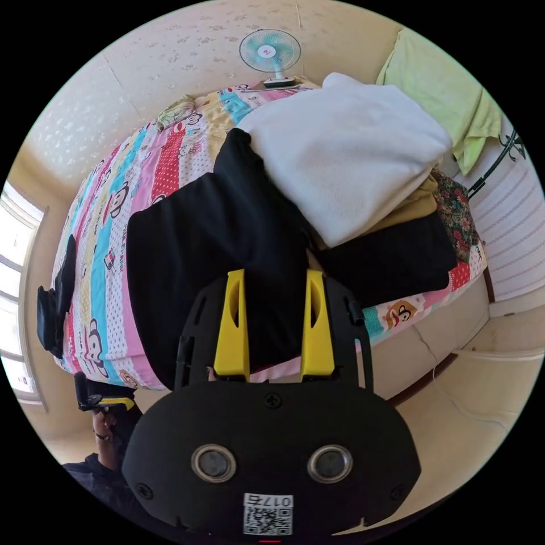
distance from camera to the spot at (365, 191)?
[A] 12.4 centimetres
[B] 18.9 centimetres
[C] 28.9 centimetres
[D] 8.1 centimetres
A
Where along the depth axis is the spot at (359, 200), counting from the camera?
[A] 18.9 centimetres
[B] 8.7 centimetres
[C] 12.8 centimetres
C
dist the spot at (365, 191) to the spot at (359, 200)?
1.2 centimetres
